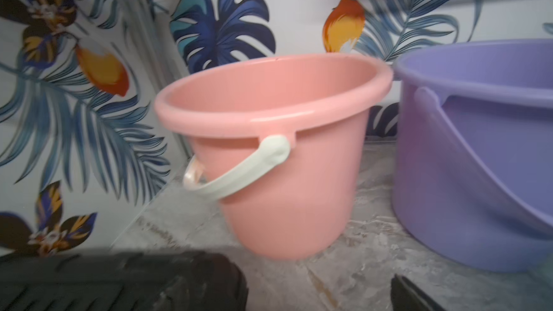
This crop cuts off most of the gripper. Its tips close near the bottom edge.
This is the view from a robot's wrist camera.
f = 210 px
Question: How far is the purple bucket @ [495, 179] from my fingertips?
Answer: It measures 5.7 inches.

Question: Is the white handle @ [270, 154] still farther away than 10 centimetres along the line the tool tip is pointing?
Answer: nope

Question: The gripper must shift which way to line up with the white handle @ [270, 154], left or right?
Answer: Left, no doubt.

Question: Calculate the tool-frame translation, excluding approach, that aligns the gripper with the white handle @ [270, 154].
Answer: Move the gripper 0.5 inches left and 1.6 inches up.

